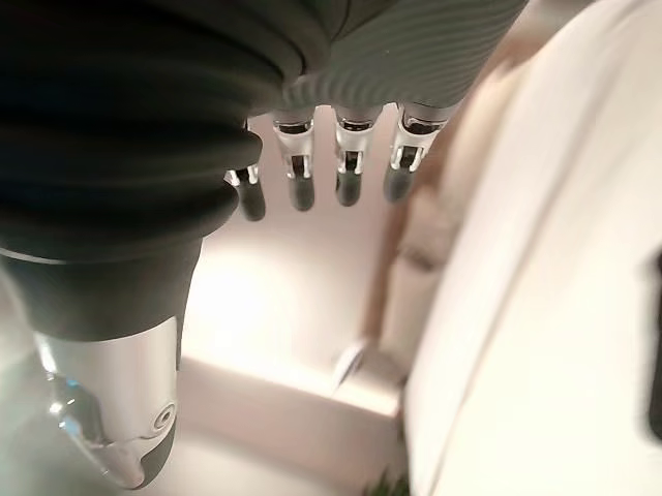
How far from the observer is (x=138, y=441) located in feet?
0.260

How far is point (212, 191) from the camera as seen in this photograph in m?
0.065

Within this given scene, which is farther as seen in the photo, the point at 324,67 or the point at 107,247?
the point at 324,67

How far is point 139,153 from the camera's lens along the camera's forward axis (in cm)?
5.1

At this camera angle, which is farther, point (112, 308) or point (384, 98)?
point (384, 98)

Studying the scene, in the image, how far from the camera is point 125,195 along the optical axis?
0.179 ft

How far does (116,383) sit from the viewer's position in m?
0.068

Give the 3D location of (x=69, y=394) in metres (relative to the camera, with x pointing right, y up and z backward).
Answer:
(-0.052, -0.028, -0.068)

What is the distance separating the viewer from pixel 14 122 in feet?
0.149

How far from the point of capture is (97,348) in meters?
0.064

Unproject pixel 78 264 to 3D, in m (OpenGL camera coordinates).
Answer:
(-0.040, 0.000, -0.055)

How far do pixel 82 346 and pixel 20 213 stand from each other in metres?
0.027

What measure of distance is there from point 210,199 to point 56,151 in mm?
24

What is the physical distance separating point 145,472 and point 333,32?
0.387 feet

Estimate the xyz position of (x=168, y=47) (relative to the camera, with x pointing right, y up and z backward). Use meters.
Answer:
(-0.021, 0.031, -0.047)

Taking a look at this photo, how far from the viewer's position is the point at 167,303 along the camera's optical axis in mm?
71

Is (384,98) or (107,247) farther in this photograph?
(384,98)

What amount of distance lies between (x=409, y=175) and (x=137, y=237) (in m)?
0.139

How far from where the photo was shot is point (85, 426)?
0.230 feet

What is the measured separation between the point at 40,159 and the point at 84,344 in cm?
3.5

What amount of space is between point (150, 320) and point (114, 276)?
0.043 ft
